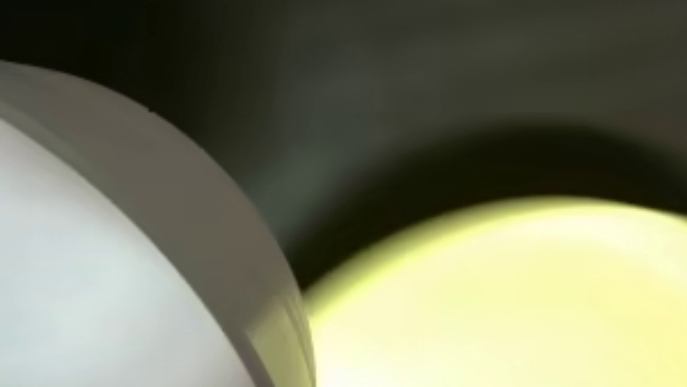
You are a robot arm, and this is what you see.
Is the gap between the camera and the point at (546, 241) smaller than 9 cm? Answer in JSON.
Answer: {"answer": false}
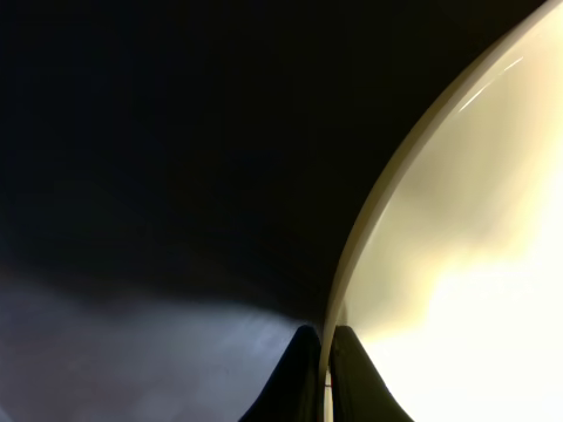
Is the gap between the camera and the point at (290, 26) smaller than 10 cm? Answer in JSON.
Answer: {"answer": true}
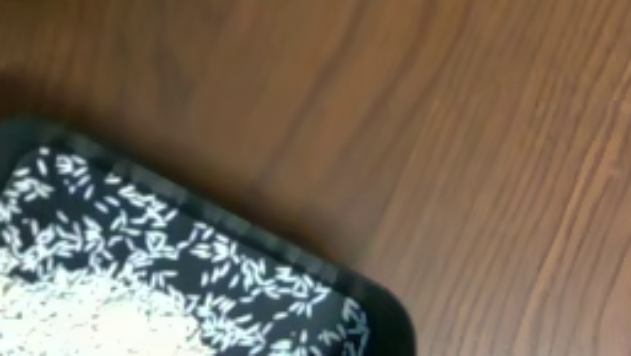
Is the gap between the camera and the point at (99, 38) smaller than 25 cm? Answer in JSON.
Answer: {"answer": false}
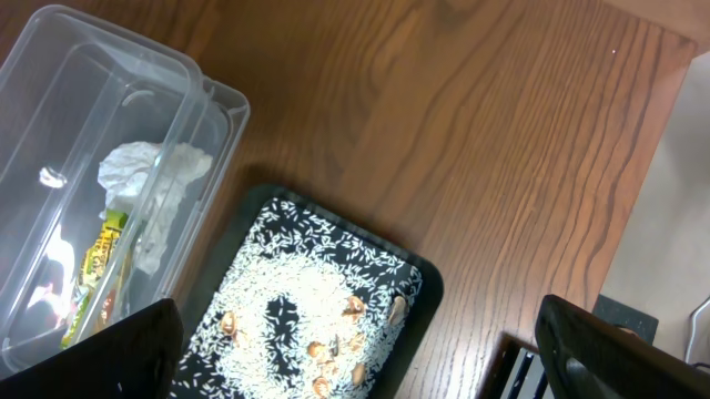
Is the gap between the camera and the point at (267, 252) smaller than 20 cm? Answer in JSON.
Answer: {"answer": false}
